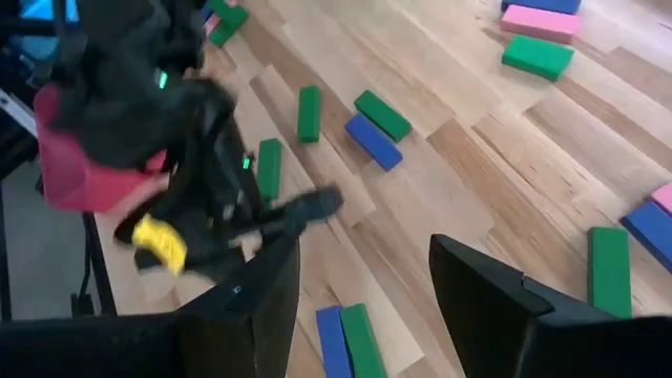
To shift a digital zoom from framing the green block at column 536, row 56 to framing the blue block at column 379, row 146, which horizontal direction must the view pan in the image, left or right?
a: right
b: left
b
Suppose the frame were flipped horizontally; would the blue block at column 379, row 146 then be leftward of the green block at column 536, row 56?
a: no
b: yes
a
